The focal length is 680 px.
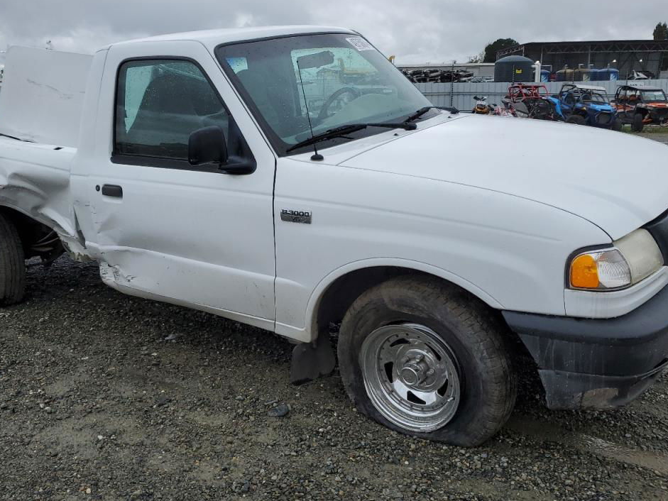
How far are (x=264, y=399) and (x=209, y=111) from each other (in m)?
1.62

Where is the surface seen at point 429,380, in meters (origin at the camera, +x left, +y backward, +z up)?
(-0.45, -3.25, -0.61)

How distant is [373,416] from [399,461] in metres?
0.32

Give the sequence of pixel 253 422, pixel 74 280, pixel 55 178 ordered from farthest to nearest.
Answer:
pixel 74 280 → pixel 55 178 → pixel 253 422

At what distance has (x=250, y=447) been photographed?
334 cm

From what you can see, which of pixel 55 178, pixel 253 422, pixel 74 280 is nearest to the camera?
pixel 253 422

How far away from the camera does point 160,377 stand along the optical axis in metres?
4.10

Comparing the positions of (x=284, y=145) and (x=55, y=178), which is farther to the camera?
(x=55, y=178)

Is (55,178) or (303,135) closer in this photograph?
(303,135)

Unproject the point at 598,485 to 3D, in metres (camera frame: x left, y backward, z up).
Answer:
(-1.14, -3.02, -1.01)

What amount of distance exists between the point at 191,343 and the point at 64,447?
1.31 m

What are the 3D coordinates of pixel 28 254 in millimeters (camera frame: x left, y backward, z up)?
(2522, -5480, -33)

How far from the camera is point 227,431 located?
137 inches

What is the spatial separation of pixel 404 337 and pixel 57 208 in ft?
8.60

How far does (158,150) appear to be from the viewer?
12.5 feet

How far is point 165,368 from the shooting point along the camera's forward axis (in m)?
4.22

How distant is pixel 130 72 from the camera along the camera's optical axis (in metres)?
3.94

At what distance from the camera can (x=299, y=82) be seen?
369 cm

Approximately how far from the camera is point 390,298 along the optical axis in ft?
10.2

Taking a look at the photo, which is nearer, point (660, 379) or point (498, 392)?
point (498, 392)

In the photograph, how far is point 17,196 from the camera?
15.3 ft

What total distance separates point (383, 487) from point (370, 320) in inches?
29.1

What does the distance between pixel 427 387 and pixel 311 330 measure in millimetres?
634
